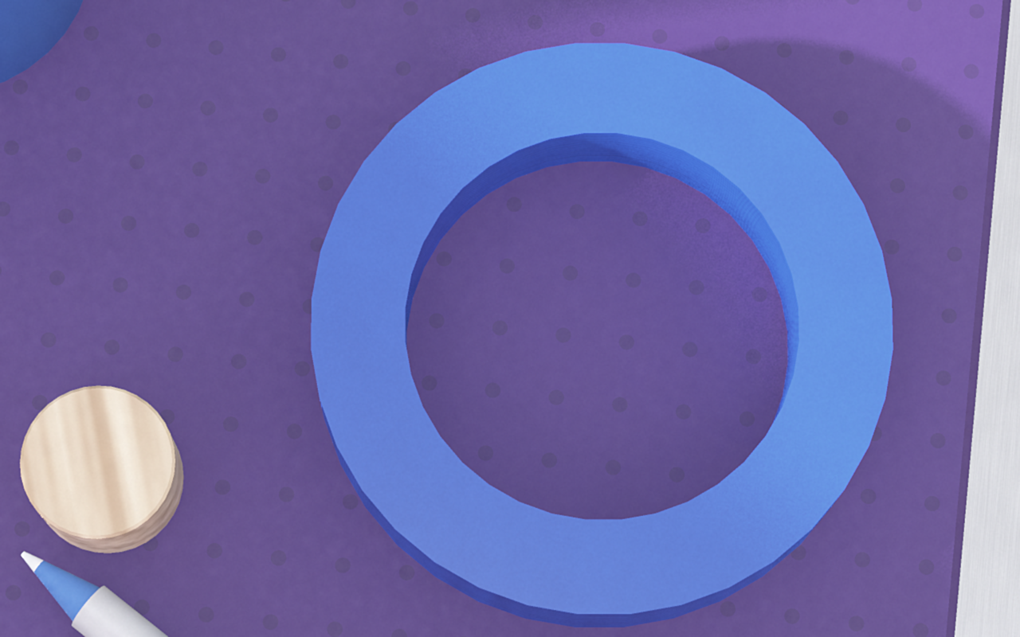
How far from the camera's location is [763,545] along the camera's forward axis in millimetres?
683

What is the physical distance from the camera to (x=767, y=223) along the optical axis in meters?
0.695

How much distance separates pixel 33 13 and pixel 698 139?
0.130 meters

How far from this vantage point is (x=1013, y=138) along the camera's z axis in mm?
1409

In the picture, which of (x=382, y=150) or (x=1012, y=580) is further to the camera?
(x=1012, y=580)

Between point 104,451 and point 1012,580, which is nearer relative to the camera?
point 104,451

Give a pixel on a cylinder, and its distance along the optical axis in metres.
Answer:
(102, 469), 0.686 metres

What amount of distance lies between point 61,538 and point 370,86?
11.0 centimetres

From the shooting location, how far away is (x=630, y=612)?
2.233 feet

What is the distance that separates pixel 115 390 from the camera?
0.688 metres

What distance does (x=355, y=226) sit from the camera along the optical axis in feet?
2.277

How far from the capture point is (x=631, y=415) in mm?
712

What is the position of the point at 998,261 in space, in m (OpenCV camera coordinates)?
(0.190, -0.022, 1.400)

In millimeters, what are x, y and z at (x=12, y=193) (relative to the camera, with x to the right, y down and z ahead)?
(-100, -25, 719)

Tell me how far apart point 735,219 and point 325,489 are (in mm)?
98

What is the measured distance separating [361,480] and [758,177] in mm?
97

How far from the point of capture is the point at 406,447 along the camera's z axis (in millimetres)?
686
